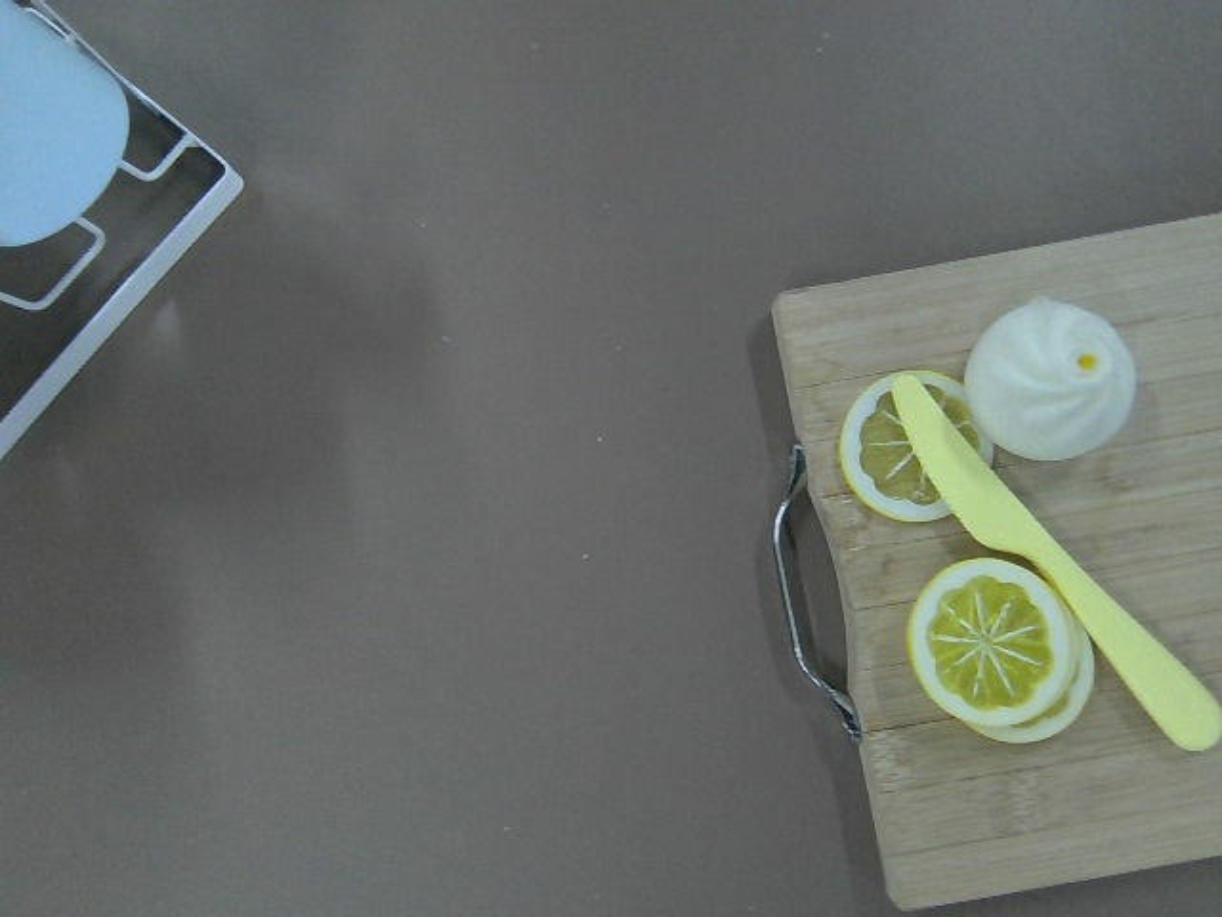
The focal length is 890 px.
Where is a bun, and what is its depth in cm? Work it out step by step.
Position in the image: (1051, 379)
Edges: (976, 418), (1126, 343)
Apparent size = √((1126 - 976)² + (418 - 343)²) = 168 px
Physical size ≈ 5.8 cm
Depth = focal length × physical size / apparent size = 890 × 5.8 / 168 = 30.7 cm
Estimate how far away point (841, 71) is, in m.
0.39
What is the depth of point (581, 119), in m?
0.39
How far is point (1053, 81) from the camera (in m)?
0.38
